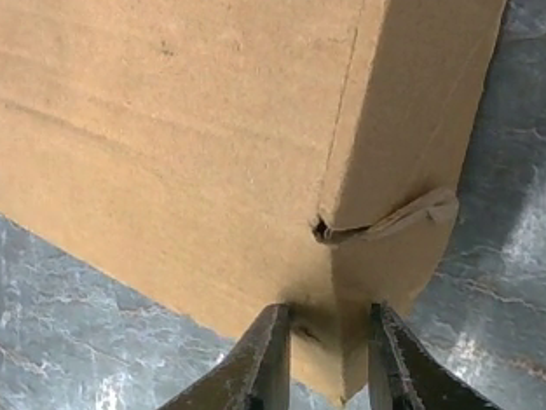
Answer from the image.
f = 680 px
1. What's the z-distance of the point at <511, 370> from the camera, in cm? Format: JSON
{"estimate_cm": 15.7}
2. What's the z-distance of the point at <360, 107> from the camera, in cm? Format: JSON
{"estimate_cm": 11.8}
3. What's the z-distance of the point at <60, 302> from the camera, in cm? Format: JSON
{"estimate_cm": 27.4}
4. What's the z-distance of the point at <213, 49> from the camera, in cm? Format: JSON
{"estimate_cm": 14.0}
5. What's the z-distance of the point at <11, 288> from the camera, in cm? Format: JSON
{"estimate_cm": 29.6}
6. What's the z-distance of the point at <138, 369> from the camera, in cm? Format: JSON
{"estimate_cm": 24.6}
